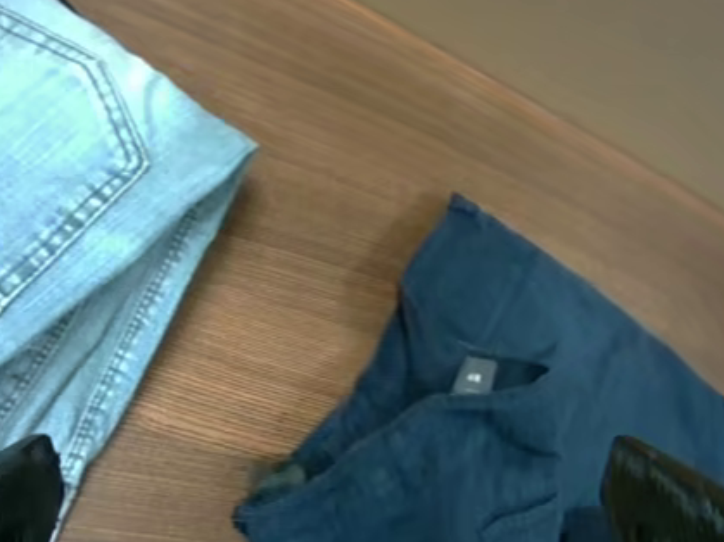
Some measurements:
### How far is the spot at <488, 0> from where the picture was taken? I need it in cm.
45.6 cm

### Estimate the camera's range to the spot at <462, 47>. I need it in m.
0.511 m

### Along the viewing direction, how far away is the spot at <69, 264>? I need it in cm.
25.8 cm

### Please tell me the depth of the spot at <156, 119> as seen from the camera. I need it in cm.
29.8 cm

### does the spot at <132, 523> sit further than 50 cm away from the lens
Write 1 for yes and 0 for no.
0

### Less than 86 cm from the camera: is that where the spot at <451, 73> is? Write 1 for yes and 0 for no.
1

